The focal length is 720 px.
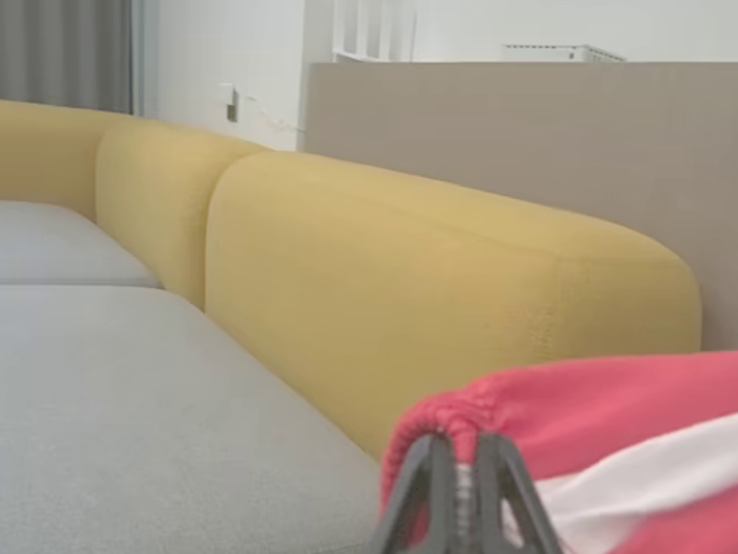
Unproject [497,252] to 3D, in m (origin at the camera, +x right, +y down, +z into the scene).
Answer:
(0.148, -0.028, 0.823)

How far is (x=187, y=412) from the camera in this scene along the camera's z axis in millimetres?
946

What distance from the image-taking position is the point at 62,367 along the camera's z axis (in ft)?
3.486

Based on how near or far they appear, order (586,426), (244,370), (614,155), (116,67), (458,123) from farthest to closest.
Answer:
(116,67) > (458,123) > (244,370) > (614,155) > (586,426)

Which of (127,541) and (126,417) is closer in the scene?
(127,541)

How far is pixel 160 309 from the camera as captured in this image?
147.6 centimetres

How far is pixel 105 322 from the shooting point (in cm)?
131.8

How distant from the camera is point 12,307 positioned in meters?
1.356

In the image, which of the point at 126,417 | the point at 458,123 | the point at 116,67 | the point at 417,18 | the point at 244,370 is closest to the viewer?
the point at 126,417

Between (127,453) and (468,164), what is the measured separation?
823 millimetres

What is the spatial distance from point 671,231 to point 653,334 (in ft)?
0.747

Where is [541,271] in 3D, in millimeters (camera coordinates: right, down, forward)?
(186, -6, 765)

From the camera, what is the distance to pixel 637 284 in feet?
2.555

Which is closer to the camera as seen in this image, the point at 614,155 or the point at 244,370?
the point at 614,155

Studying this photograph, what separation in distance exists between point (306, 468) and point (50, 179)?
223.1 centimetres

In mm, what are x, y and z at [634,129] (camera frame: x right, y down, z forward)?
(378, -209, 1021)

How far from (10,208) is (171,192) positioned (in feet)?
3.173

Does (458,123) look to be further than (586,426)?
Yes

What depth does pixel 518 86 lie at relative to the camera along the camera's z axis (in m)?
1.246

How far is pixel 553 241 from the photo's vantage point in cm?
79.2

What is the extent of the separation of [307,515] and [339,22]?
5.002 feet

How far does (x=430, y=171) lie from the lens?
58.28 inches

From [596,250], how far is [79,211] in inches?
93.29
